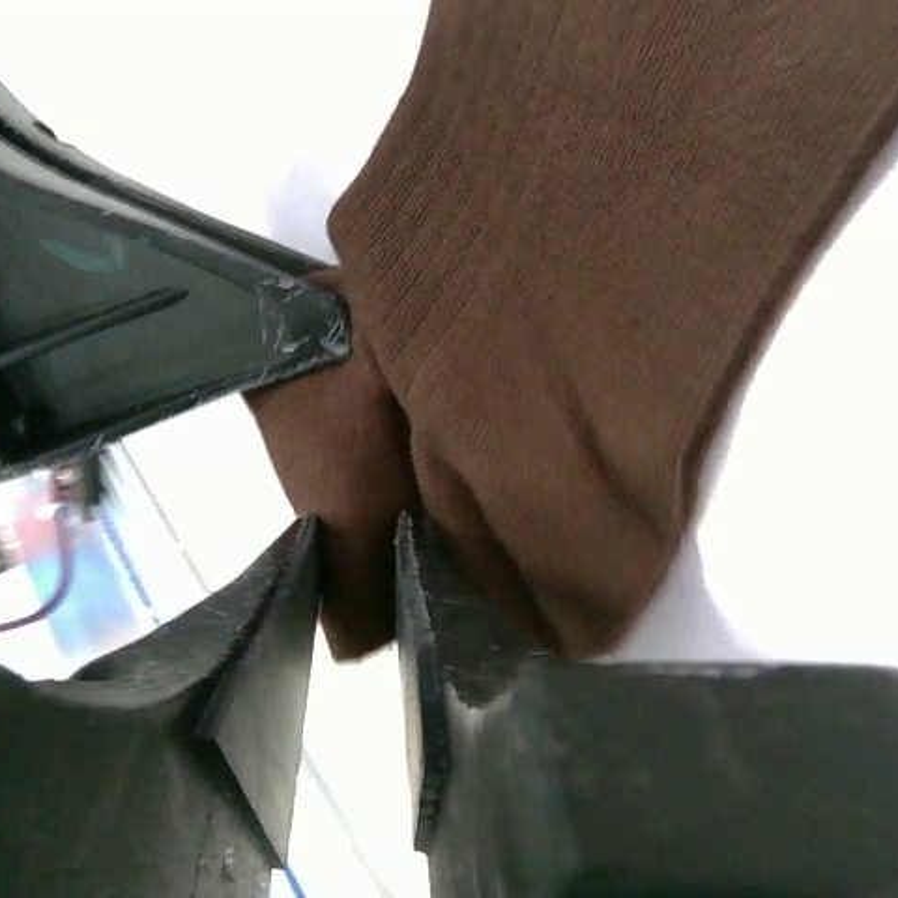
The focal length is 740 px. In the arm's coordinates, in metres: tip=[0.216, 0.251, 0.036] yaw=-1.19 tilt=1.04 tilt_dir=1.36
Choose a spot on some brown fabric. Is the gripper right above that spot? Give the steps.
Brown fabric: pixel (595, 197)
Where the gripper would land: (357, 536)
Gap right in the picture: about 0.036 m
Gap up in the picture: about 0.065 m
Picture right, in the arm's axes = (cos(yaw), sin(yaw)) = (cos(-1.19), sin(-1.19)) = (0.372, -0.928)
Picture up, in the arm's axes = (-sin(yaw), cos(yaw)) = (0.928, 0.372)
Move = gap right * picture right + gap up * picture up = 0.036 * (0.372, -0.928) + 0.065 * (0.928, 0.372) = (0.074, -0.009) m
Goal = tip + move = (0.216, 0.251) + (0.074, -0.009) = (0.290, 0.242) m
Distance to move = sqrt(0.074^2 + (-0.009)^2) = 0.075 m
Lined up (within 0.02 m)? 0.075 >= 0.02, so no
